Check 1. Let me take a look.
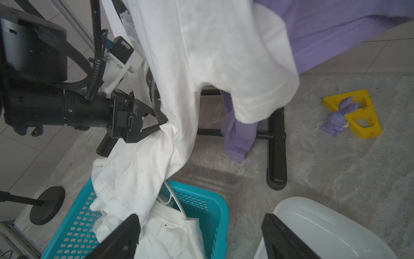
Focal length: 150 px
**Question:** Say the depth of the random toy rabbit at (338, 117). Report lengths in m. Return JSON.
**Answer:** {"value_m": 0.323}

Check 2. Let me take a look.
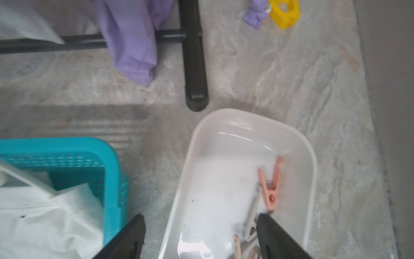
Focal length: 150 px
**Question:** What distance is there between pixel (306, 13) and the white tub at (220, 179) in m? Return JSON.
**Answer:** {"value_m": 0.361}

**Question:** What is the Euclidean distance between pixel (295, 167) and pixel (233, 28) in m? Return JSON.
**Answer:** {"value_m": 0.263}

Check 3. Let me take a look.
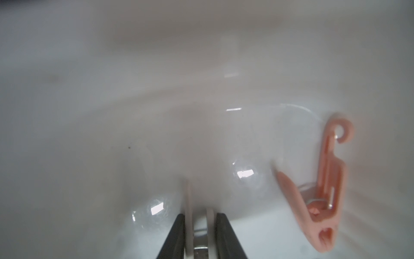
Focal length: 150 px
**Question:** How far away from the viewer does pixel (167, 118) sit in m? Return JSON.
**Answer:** {"value_m": 0.080}

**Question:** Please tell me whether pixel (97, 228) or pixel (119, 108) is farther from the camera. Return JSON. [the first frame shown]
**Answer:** {"value": "pixel (97, 228)"}

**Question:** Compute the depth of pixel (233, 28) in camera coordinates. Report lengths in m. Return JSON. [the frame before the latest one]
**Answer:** {"value_m": 0.286}

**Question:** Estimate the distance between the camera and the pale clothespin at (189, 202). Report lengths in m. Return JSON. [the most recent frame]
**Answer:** {"value_m": 0.092}

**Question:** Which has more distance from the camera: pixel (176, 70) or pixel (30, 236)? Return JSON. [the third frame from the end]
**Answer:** {"value": "pixel (30, 236)"}

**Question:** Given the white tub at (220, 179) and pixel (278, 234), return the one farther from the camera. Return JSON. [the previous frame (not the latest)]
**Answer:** {"value": "white tub at (220, 179)"}

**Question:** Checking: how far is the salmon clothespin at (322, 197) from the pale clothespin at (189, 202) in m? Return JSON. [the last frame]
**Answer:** {"value_m": 0.084}

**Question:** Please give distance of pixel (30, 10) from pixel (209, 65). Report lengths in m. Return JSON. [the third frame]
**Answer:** {"value_m": 0.088}

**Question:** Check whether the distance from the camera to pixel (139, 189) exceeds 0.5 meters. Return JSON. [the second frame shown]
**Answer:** {"value": false}

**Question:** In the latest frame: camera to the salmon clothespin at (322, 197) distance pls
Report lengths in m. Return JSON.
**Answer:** {"value_m": 0.091}

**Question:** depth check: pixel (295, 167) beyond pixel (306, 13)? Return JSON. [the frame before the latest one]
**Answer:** {"value": false}

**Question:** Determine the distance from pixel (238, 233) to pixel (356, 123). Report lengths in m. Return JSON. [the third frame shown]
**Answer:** {"value_m": 0.098}

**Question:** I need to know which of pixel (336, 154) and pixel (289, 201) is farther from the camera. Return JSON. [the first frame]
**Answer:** {"value": "pixel (336, 154)"}

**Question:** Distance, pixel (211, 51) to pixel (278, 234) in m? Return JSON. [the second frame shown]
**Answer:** {"value_m": 0.286}

